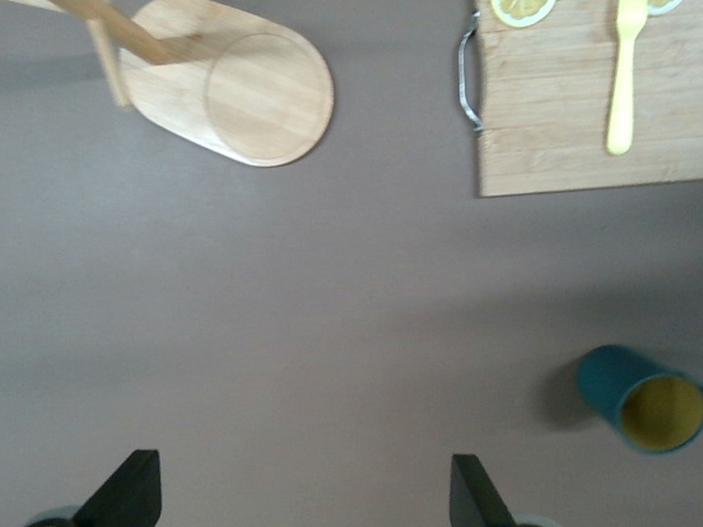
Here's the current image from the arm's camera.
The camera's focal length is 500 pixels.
<question>In standard image coordinates, is the x value of the teal cup less than half the image width?</question>
<answer>no</answer>
<question>If you pan a magnifier upward starting at the photo's bottom edge, which of the teal cup or the handle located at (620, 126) does it pass over first?</question>
<answer>the teal cup</answer>
<question>For the longest reach from an image edge to the handle, should the arm enter from the left or right edge?</question>
<answer>left</answer>
